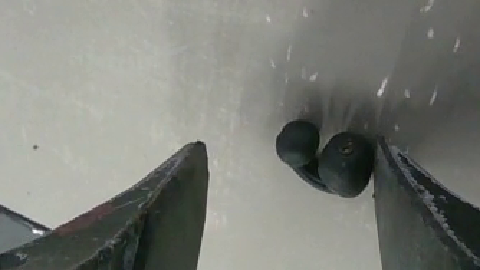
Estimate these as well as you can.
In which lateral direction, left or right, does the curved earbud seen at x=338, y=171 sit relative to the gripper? Right.
